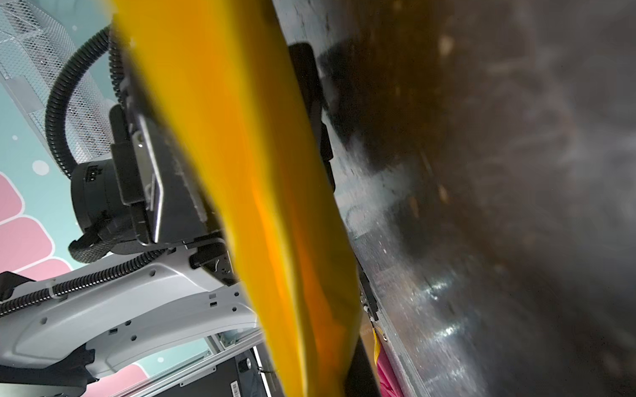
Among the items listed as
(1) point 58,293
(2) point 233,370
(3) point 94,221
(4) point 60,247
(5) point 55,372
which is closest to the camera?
(3) point 94,221

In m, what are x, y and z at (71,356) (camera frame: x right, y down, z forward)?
(-0.234, 0.141, 0.295)

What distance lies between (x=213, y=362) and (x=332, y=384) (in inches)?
35.25

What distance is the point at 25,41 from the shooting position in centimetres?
58.1

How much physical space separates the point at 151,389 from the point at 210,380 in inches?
7.82

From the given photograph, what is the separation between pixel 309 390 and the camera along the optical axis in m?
0.07

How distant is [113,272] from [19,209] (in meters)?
0.66

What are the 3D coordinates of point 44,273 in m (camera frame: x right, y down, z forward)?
(-0.646, 0.165, 0.733)

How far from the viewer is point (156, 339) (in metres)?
0.33

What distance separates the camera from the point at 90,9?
0.60 metres

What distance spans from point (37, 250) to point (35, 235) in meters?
0.04

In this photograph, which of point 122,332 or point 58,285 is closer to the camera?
point 58,285

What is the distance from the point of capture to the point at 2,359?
260mm

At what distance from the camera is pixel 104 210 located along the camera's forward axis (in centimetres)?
19.5

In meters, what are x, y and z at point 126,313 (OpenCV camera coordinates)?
(-0.165, 0.093, 0.262)

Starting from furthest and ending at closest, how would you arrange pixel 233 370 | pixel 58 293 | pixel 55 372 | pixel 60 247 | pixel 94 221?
pixel 233 370, pixel 60 247, pixel 55 372, pixel 58 293, pixel 94 221

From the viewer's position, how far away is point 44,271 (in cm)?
73.1

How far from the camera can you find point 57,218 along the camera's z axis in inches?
27.61

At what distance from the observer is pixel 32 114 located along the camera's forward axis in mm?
636

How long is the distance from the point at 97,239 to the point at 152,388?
81.6cm

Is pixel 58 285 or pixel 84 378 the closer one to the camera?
pixel 58 285

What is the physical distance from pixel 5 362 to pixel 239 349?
0.69m

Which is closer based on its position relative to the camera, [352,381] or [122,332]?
[352,381]
